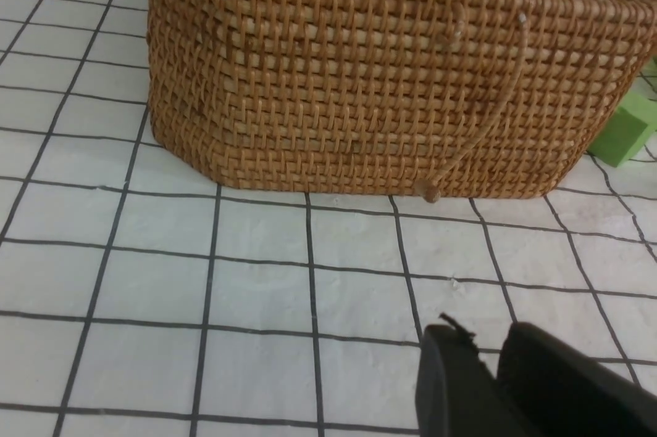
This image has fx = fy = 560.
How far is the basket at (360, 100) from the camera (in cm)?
29.7
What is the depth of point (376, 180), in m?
0.31
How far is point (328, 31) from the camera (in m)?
0.25
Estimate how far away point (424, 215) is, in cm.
31.4
